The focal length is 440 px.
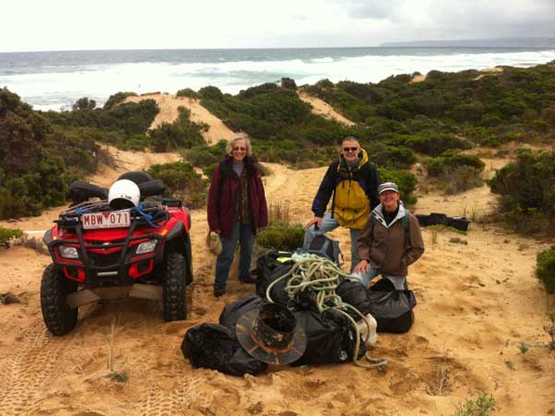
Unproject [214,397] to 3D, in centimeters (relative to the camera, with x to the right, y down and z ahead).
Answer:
(-37, 110, 258)

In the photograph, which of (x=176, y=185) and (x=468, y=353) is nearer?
(x=468, y=353)

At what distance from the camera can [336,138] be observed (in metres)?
21.5

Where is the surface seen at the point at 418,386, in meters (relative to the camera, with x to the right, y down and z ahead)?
(0.92, 1.16, 2.89)

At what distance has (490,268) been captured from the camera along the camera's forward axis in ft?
17.2

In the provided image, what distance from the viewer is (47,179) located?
8.53 m

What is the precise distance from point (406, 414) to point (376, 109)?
88.7ft

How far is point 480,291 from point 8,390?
421 cm

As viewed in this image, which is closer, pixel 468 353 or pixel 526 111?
pixel 468 353

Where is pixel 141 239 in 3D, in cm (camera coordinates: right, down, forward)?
(-106, 24, 346)

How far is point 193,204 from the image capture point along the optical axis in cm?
864

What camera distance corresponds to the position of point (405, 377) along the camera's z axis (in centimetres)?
298

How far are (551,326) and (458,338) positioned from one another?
71 cm

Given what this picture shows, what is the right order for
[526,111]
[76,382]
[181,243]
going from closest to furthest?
1. [76,382]
2. [181,243]
3. [526,111]

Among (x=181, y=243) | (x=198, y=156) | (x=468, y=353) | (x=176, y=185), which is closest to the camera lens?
(x=468, y=353)

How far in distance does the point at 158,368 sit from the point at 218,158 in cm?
1171

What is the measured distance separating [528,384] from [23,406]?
3140mm

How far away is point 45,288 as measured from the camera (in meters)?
3.51

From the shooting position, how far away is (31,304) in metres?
4.31

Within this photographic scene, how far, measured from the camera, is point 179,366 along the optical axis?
3054 mm

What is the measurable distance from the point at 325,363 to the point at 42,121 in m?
8.61

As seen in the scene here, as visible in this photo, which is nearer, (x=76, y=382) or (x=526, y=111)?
(x=76, y=382)

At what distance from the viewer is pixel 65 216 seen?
3.55 metres
